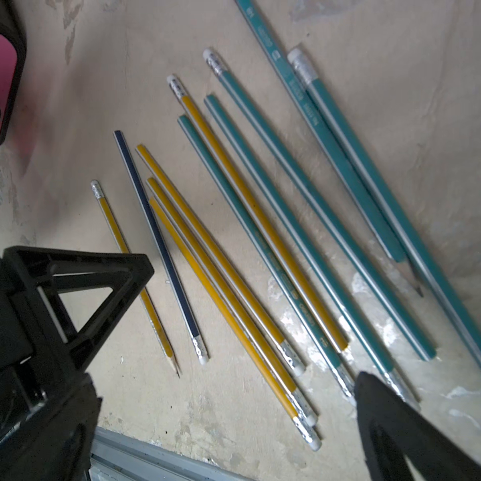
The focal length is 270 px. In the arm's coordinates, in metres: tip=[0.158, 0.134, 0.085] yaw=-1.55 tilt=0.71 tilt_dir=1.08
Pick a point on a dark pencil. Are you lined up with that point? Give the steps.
Dark pencil: pixel (156, 237)
Where the gripper would land if lowered straight down: (301, 322)
Error right in the picture ≈ -0.120 m
Error up in the picture ≈ 0.034 m
Picture right, in the arm's axes = (cos(yaw), sin(yaw)) = (cos(-1.55), sin(-1.55)) = (0.021, -1.000)
Picture up, in the arm's axes = (-sin(yaw), cos(yaw)) = (1.000, 0.021)
Move = error right × picture right + error up × picture up = -0.120 × (0.021, -1.000) + 0.034 × (1.000, 0.021) = (0.031, 0.121) m
Goal = tip + move = (0.158, 0.134) + (0.031, 0.121) = (0.189, 0.255) m
Length of the move = √(0.031² + 0.121²) = 0.125 m
Lined up (within 0.02 m)? 0.125 ≥ 0.02, so no
